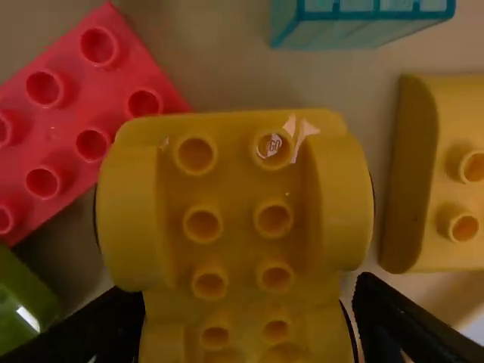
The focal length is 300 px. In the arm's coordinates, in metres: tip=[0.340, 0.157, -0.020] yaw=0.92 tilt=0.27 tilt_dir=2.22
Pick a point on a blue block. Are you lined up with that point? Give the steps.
Blue block: pixel (363, 23)
Spot straight below the gripper: (250, 291)
Error right in the picture ≈ 0.022 m
Error up in the picture ≈ 0.073 m
Picture right, in the arm's axes = (cos(yaw), sin(yaw)) = (cos(0.92), sin(0.92)) = (0.606, 0.796)
Picture up, in the arm's axes = (-sin(yaw), cos(yaw)) = (-0.796, 0.606)
Move = error right × picture right + error up × picture up = 0.022 × (0.606, 0.796) + 0.073 × (-0.796, 0.606) = (-0.045, 0.062) m
Target = tip + move = (0.340, 0.157) + (-0.045, 0.062) = (0.295, 0.219) m
Length of the move = √((-0.045)² + 0.062²) = 0.077 m
Lined up (within 0.02 m)? 0.077 ≥ 0.02, so no
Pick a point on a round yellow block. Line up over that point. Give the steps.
Round yellow block: pixel (446, 136)
Spot straight below the gripper: (250, 291)
Error right in the picture ≈ 0.049 m
Error up in the picture ≈ 0.049 m
Picture right, in the arm's axes = (cos(yaw), sin(yaw)) = (cos(0.92), sin(0.92)) = (0.606, 0.796)
Picture up, in the arm's axes = (-sin(yaw), cos(yaw)) = (-0.796, 0.606)
Move = error right × picture right + error up × picture up = 0.049 × (0.606, 0.796) + 0.049 × (-0.796, 0.606) = (-0.009, 0.069) m
Target = tip + move = (0.340, 0.157) + (-0.009, 0.069) = (0.331, 0.226) m
Length of the move = √((-0.009)² + 0.069²) = 0.070 m
Lined up to begin with (within 0.02 m)? 0.070 ≥ 0.02, so no
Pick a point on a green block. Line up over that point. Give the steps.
Green block: pixel (23, 303)
Spot straight below the gripper: (250, 291)
Error right in the picture ≈ -0.059 m
Error up in the picture ≈ 0.008 m, after correcting for the viewing angle (in raw pixels, the point is below the landing spot)
Picture right, in the arm's axes = (cos(yaw), sin(yaw)) = (cos(0.92), sin(0.92)) = (0.606, 0.796)
Picture up, in the arm's axes = (-sin(yaw), cos(yaw)) = (-0.796, 0.606)
Move = error right × picture right + error up × picture up = -0.059 × (0.606, 0.796) + 0.008 × (-0.796, 0.606) = (-0.042, -0.042) m
Target = tip + move = (0.340, 0.157) + (-0.042, -0.042) = (0.298, 0.115) m
Length of the move = √((-0.042)² + (-0.042)²) = 0.059 m
Lined up to begin with (within 0.02 m)? 0.059 ≥ 0.02, so no
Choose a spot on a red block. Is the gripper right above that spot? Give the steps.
Red block: pixel (79, 116)
Spot straight below the gripper: (250, 291)
Error right in the picture ≈ -0.043 m
Error up in the picture ≈ 0.054 m
Picture right, in the arm's axes = (cos(yaw), sin(yaw)) = (cos(0.92), sin(0.92)) = (0.606, 0.796)
Picture up, in the arm's axes = (-sin(yaw), cos(yaw)) = (-0.796, 0.606)
Move = error right × picture right + error up × picture up = -0.043 × (0.606, 0.796) + 0.054 × (-0.796, 0.606) = (-0.069, -0.002) m
Target = tip + move = (0.340, 0.157) + (-0.069, -0.002) = (0.271, 0.155) m
Length of the move = √((-0.069)² + (-0.002)²) = 0.069 m
Lined up (within 0.02 m)? 0.069 ≥ 0.02, so no
